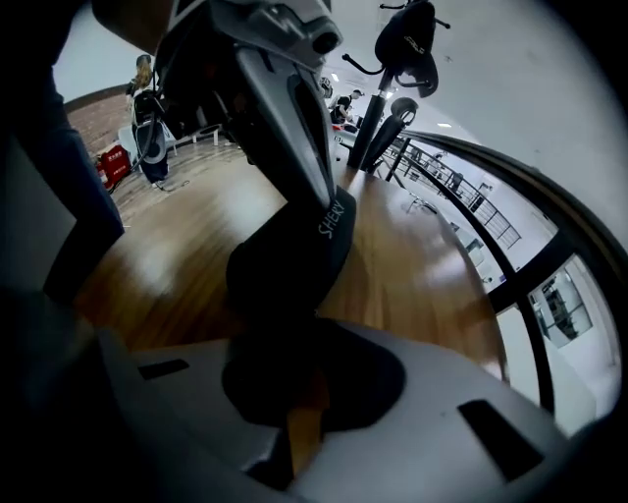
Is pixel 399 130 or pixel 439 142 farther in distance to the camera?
pixel 399 130

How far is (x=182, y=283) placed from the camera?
98 millimetres

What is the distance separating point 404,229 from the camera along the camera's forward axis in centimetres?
24.6

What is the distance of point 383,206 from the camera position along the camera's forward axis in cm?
28.4

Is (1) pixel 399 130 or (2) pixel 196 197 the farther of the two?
(1) pixel 399 130

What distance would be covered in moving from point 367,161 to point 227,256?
1181mm

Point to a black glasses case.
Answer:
[288, 251]

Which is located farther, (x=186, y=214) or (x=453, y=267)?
(x=453, y=267)

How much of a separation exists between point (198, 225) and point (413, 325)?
25.6 cm

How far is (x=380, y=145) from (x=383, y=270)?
3.680 ft

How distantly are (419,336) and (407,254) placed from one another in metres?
0.12

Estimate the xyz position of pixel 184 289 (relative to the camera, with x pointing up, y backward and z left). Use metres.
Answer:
(-0.036, -0.095, 0.111)

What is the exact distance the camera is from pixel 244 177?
0.771 feet

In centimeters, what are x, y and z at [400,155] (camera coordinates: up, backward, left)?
(84.1, -115.9, -77.1)

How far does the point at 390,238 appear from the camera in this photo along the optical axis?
213mm

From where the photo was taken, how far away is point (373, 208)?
0.26 metres

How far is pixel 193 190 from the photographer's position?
180 mm

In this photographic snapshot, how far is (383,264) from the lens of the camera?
0.17 metres
